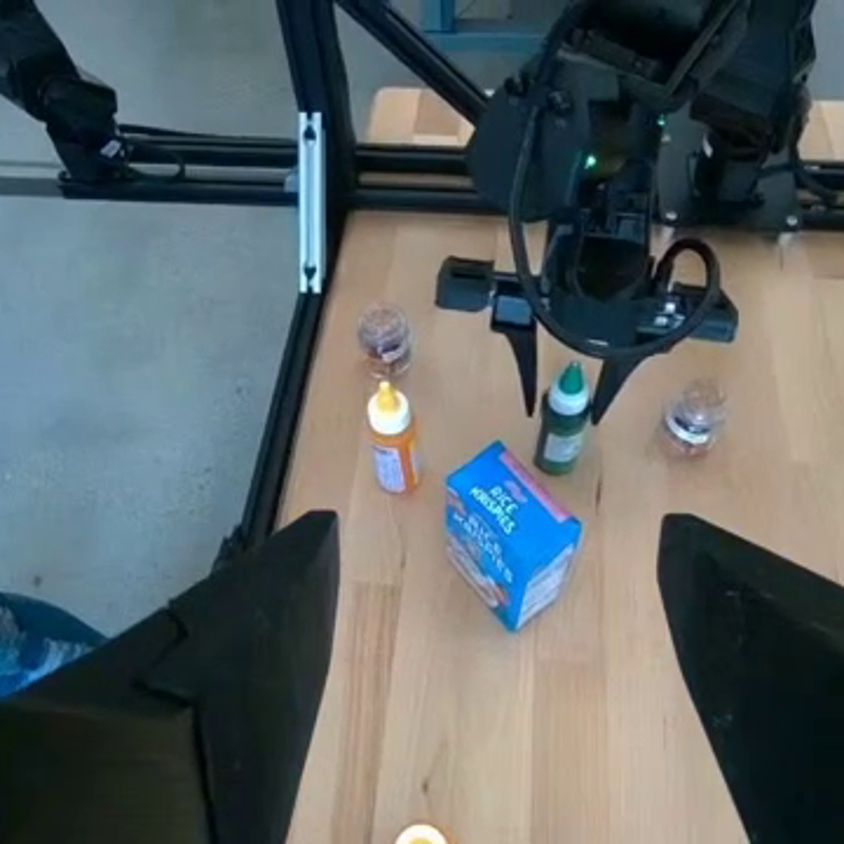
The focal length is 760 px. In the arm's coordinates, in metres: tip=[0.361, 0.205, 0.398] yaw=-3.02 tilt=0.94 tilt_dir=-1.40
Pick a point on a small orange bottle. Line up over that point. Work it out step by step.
Small orange bottle: at (388, 411)
Spot straight below the gripper: (500, 826)
Offset right in the picture ≈ -0.063 m
Offset up in the picture ≈ 0.231 m
Picture right, in the arm's axes = (cos(yaw), sin(yaw)) = (cos(-3.02), sin(-3.02)) = (-0.993, -0.121)
Picture up, in the arm's axes = (-sin(yaw), cos(yaw)) = (0.121, -0.993)
Move = offset right × picture right + offset up × picture up = -0.063 × (-0.993, -0.121) + 0.231 × (0.121, -0.993) = (0.091, -0.222) m
Target = tip + move = (0.361, 0.205) + (0.091, -0.222) = (0.452, -0.017) m
Distance to move = √(0.091² + (-0.222)²) = 0.240 m
Lined up to begin with (within 0.02 m)? 0.240 ≥ 0.02, so no
